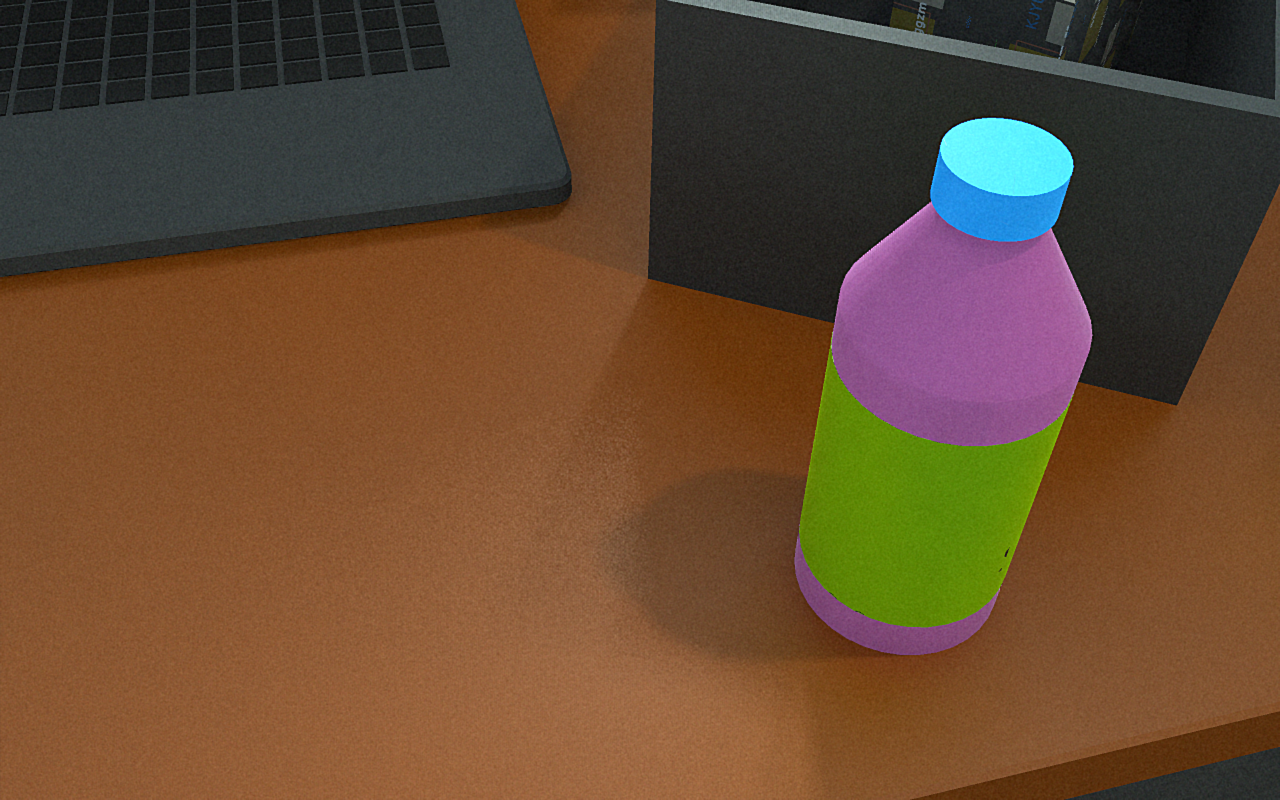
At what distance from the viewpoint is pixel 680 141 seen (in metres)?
0.456

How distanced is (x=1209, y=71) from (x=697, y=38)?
0.786ft

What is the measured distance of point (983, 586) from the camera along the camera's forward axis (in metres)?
0.373

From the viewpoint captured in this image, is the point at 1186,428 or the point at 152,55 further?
the point at 152,55

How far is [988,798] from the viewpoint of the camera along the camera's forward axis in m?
0.374

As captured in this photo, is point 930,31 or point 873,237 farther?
point 930,31

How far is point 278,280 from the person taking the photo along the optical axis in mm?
502

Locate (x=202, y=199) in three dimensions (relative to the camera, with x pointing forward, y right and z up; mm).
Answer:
(517, -174, 80)

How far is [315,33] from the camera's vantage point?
0.601 metres

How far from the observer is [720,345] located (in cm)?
48.2

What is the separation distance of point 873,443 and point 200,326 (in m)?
0.272

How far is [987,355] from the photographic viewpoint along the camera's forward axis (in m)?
0.307

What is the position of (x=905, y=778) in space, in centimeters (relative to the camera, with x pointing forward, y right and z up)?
(36.3, 7.4, -10.6)

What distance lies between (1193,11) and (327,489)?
1.575 feet

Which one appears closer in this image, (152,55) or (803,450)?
(803,450)

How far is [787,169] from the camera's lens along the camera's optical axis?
0.449 meters

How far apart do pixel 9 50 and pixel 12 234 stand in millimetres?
136
